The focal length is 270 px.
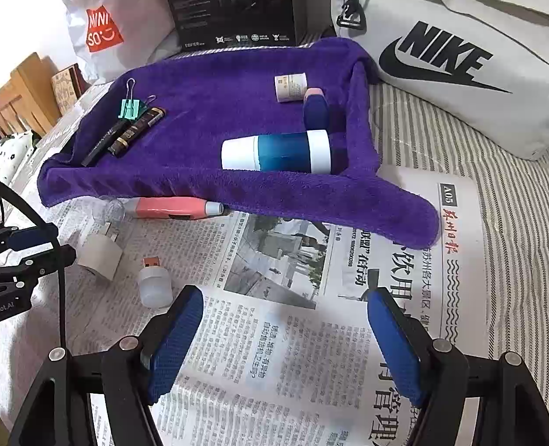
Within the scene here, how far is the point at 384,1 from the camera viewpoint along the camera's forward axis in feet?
0.631

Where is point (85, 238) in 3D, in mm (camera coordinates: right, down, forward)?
(-181, 15, 212)

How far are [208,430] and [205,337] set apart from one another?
6.1 cm

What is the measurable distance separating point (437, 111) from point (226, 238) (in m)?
0.262

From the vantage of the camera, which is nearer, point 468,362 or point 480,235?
point 468,362

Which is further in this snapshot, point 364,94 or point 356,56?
point 356,56

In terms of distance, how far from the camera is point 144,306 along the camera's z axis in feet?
0.537

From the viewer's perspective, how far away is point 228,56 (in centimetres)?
29.0

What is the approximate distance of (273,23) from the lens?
0.327 m

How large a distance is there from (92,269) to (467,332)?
0.868 ft

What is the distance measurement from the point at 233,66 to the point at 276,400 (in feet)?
1.134

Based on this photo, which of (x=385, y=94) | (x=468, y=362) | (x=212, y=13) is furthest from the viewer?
(x=212, y=13)

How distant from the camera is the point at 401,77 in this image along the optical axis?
0.788 feet

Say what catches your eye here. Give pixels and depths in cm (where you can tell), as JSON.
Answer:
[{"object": "pink pen", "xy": [176, 207], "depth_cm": 19.9}, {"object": "purple towel", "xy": [210, 114], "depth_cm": 26.8}, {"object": "striped sheet", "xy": [543, 272]}, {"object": "white-and-blue bottle", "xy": [275, 150], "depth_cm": 17.9}, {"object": "white charger cube", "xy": [99, 256], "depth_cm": 17.1}, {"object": "grey Nike bag", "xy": [476, 49], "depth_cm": 15.7}]

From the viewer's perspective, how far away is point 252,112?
259 millimetres

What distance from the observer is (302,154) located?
0.177m

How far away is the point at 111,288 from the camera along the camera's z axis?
181mm

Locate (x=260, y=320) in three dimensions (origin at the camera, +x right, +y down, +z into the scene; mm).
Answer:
(-9, 60, 158)
